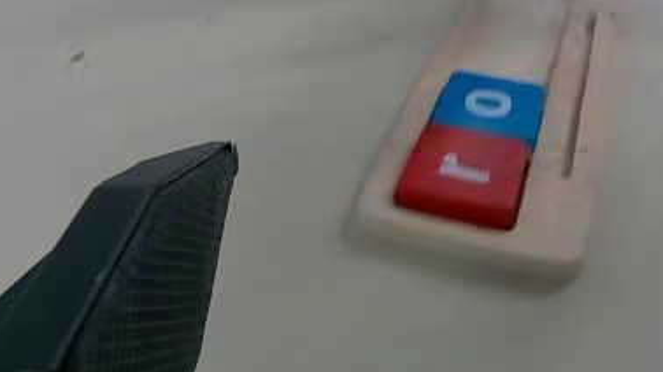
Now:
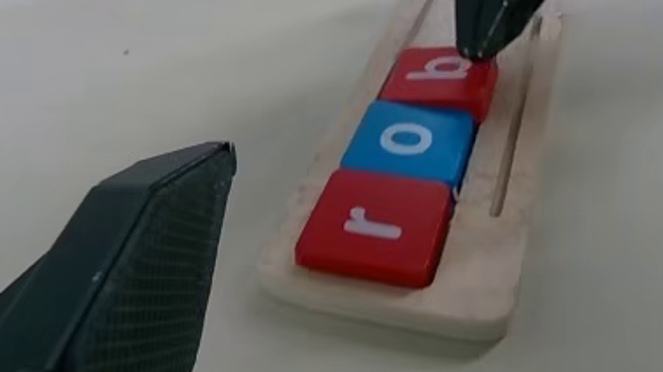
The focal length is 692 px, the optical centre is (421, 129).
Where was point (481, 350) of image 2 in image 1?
[558, 286]
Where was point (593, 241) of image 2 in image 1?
[651, 204]
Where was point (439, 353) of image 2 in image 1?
[521, 287]
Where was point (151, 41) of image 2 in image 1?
[229, 10]
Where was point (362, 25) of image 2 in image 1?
[425, 9]
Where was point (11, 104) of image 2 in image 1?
[105, 57]
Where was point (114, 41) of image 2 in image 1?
[194, 8]
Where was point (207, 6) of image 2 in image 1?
out of view
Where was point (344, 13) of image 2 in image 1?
out of view
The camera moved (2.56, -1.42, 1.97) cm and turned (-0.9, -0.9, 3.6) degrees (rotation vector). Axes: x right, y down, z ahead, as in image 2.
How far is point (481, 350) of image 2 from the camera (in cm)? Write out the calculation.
Same point in image 1: (558, 286)
Lens distortion: small
With the camera's turn undone = (558, 286) rotated by (0.9, 0.9, -3.6) degrees = (578, 266)
Parallax in x = 578 − 481 = 97 px
Pixels from centre = 578 − 421 = 157 px
Depth = (focal length × move right − pixels from centre × move ahead) / parallax = (692 × 2.56 − 157 × 1.97) / 97 = (1771.52 − 309.29) / 97 = 1462.23 / 97 = 15.1 cm
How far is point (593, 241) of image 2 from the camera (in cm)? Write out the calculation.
Same point in image 1: (651, 204)
Lens distortion: small
With the camera's turn undone = (651, 204) rotated by (0.9, 0.9, -3.6) degrees = (667, 178)
Parallax in x = 667 − 593 = 74 px
Pixels from centre = 667 − 421 = 246 px
Depth = (focal length × move right − pixels from centre × move ahead) / parallax = (692 × 2.56 − 246 × 1.97) / 74 = (1771.52 − 484.62) / 74 = 1286.9 / 74 = 17.4 cm
